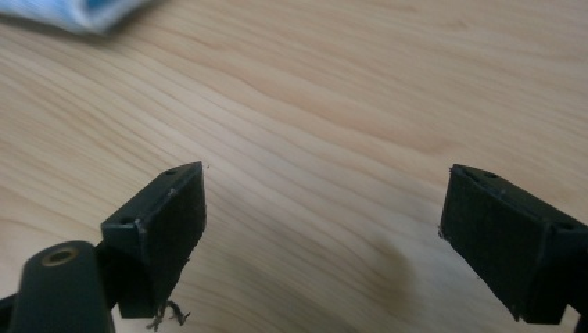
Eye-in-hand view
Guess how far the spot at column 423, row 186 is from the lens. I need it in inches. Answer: 5.2in
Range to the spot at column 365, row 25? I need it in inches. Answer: 7.3in
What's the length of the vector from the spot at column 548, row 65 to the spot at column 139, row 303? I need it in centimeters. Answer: 22.9cm
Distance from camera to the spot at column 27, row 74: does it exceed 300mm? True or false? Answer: False
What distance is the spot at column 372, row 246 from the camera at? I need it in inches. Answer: 4.7in
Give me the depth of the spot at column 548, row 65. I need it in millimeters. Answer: 173mm
